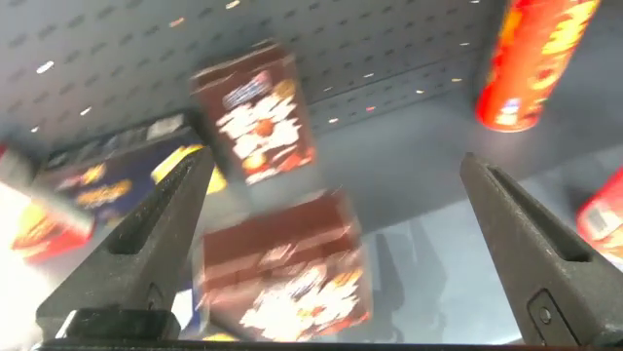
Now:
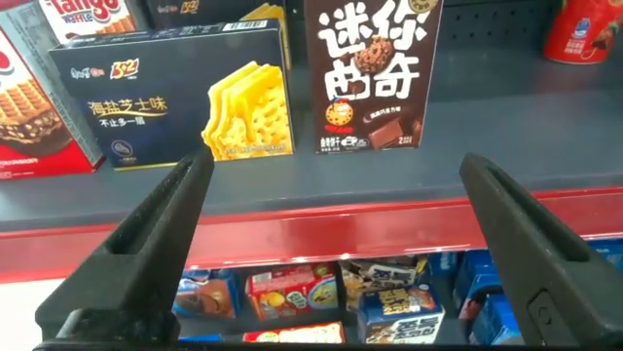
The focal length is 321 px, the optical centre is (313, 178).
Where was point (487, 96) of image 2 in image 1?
[427, 208]
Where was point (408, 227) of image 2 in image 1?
out of view
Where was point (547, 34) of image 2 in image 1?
[479, 100]
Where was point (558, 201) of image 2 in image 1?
out of view
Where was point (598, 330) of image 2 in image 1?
on the gripper
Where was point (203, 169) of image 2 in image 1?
on the gripper
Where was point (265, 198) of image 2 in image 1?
out of view
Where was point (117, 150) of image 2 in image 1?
out of view
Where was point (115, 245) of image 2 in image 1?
on the gripper
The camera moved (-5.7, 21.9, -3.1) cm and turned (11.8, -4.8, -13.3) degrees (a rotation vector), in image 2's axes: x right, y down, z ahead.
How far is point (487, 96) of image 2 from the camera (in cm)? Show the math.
Same point in image 1: (427, 208)
Lens distortion: small
Without the rotation = (427, 208) rotated by (-11.8, 4.8, 13.3) degrees = (446, 310)
Disparity in y = 310 - 96 = 214 px
Pixels from centre = 310 - 178 = 132 px
Depth = (focal length · move down - pixels from centre · move ahead) / disparity = (321 · 21.9 - 132 · (-3.1)) / 214 = (7029.9 - (-409.2)) / 214 = 7439.1 / 214 = 34.8 cm
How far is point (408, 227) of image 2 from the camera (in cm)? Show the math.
Same point in image 1: out of view, so can't triangulate
Depth ≈ 23.8 cm
